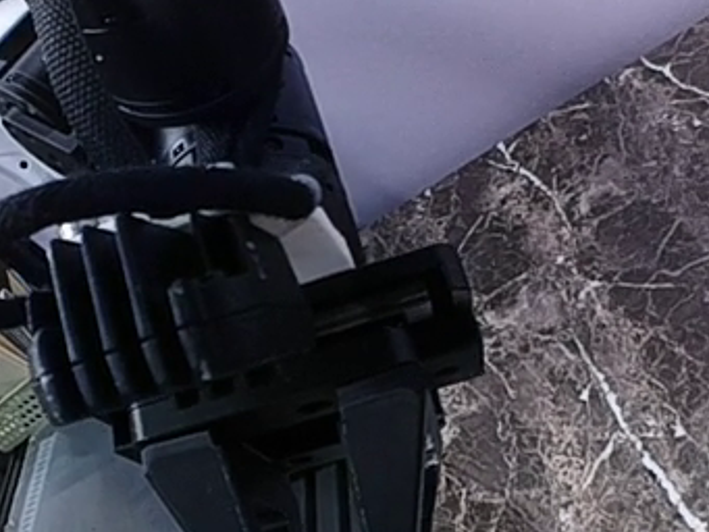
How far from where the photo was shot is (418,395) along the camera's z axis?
158mm

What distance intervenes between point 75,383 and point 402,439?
0.282 feet

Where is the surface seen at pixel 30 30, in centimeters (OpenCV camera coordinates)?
(-13.2, -10.3, 26.7)

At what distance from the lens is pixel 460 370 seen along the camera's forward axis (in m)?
0.185

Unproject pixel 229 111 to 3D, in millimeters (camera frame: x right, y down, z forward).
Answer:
(-33, -43, 191)

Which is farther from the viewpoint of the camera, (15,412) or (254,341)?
(15,412)

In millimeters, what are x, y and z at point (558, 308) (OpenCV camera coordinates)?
(144, 28, 490)

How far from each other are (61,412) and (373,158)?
0.627 m

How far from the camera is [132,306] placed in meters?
0.086

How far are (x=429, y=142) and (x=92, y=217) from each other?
2.056ft

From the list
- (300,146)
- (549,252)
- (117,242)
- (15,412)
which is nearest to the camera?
(117,242)

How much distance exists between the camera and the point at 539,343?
479mm

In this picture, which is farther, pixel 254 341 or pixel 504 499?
pixel 504 499

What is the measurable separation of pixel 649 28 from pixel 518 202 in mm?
240

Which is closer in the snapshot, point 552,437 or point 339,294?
point 339,294

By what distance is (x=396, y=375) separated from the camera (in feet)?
0.529

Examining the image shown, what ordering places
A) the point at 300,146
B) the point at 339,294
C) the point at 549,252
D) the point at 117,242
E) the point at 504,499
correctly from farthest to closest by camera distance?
the point at 549,252, the point at 504,499, the point at 300,146, the point at 339,294, the point at 117,242

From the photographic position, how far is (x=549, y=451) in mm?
415

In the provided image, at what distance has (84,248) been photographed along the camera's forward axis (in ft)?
0.285

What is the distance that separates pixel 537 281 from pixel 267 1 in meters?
0.381

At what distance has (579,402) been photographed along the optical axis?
1.398 feet

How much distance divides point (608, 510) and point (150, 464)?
29.5 cm

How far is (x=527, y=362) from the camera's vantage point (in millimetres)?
475
